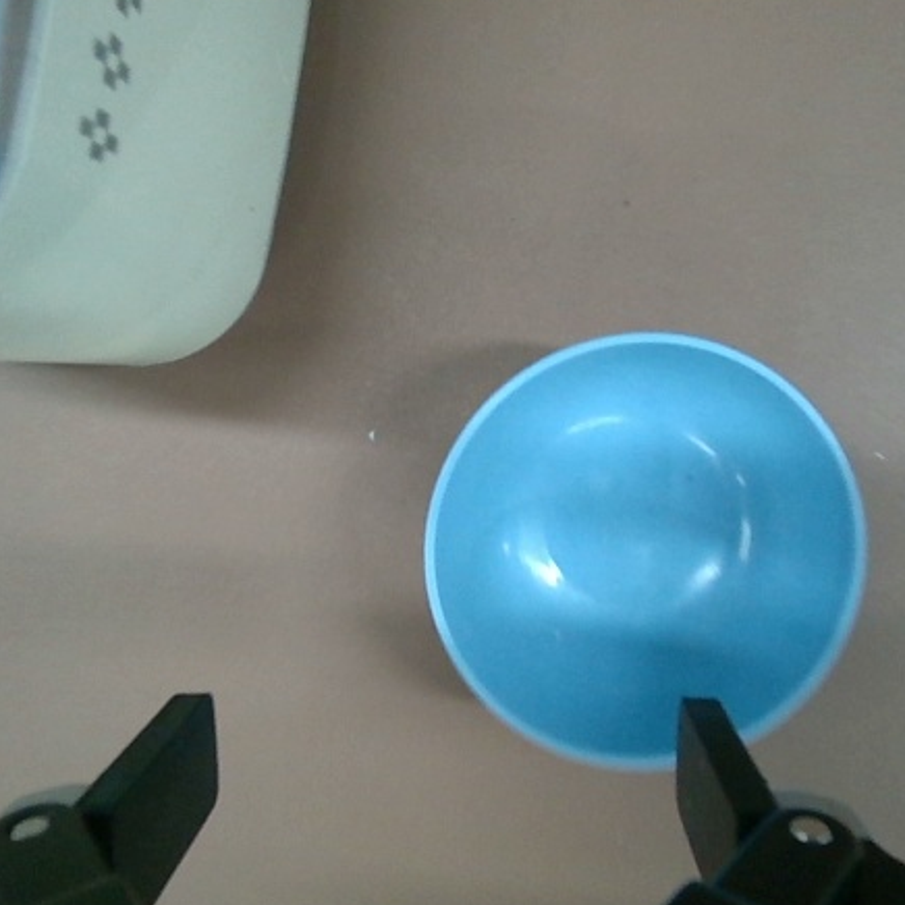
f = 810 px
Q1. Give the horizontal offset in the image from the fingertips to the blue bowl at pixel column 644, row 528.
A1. 2.5 in to the right

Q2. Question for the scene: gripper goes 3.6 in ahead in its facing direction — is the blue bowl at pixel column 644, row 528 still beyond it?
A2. Yes

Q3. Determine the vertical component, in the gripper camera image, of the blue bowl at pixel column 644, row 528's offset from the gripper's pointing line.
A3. 0.8 in up

